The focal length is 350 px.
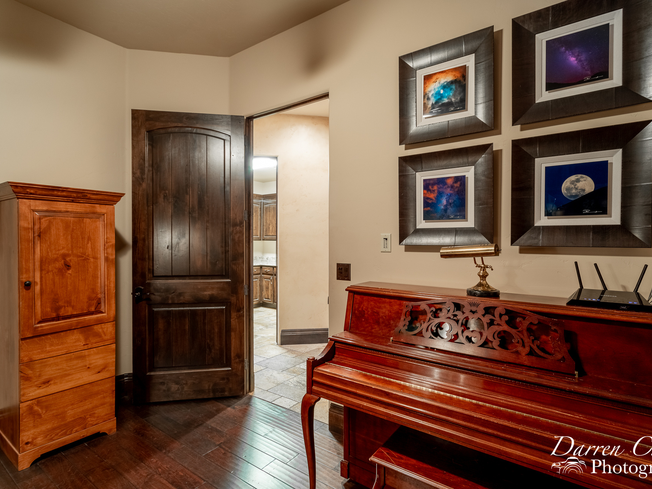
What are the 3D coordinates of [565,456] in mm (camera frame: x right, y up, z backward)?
(714, -631, -1026)

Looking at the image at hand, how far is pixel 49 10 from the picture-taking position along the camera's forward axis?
2.59m

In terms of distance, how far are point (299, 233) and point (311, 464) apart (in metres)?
2.94

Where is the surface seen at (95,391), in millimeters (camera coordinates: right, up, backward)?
(-1517, -965, -2371)

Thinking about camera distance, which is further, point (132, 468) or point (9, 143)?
point (9, 143)

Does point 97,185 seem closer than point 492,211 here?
No

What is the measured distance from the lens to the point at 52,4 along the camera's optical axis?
8.29ft

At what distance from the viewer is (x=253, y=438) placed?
2341 mm

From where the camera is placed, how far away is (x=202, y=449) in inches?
87.2

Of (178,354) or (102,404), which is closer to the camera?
(102,404)

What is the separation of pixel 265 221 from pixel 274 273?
104 centimetres

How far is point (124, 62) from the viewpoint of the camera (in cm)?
306

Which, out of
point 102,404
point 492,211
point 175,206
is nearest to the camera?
point 492,211

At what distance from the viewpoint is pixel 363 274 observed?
2333 mm

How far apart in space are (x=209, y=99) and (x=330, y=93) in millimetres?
1267

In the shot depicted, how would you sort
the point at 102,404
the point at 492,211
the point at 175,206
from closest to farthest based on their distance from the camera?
the point at 492,211
the point at 102,404
the point at 175,206

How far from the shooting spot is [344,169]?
2.43 m

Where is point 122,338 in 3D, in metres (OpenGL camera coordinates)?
(-1.73, -0.80, -3.06)

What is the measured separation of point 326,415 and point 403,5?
9.36 ft

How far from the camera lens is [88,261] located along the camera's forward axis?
2.39 m

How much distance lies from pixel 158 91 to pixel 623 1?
3189 millimetres

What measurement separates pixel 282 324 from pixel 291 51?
298cm

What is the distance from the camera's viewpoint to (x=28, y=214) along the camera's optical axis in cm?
211
